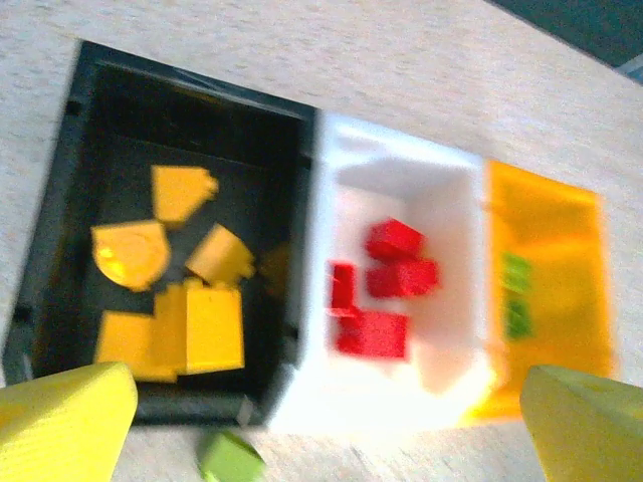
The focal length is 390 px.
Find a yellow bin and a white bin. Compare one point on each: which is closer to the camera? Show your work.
Yellow bin: pixel (553, 201), depth ~ 29.9 cm
White bin: pixel (402, 151), depth ~ 24.2 cm
Depths: 24.2 < 29.9
Answer: white bin
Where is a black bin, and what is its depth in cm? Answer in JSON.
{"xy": [60, 201], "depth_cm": 16.1}
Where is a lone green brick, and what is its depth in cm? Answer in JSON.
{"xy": [231, 457], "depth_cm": 21.2}
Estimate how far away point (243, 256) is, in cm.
24.1
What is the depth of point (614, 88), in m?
0.48
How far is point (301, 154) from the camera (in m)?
0.21
